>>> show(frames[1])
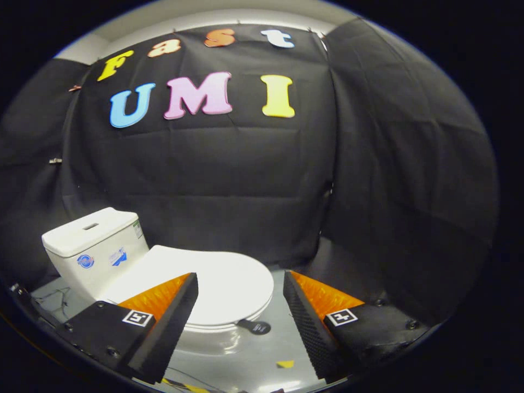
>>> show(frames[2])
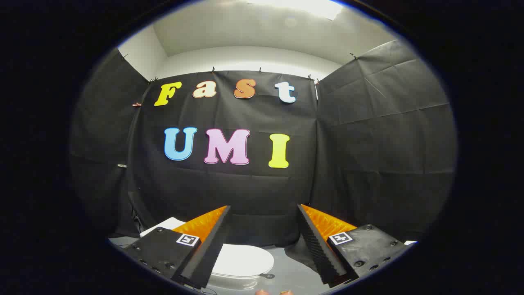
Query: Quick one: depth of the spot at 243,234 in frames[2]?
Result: 37.0 inches
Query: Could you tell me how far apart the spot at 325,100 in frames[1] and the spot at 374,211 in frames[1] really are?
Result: 27.8 inches
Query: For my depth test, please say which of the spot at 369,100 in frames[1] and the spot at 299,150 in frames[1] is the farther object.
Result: the spot at 299,150 in frames[1]
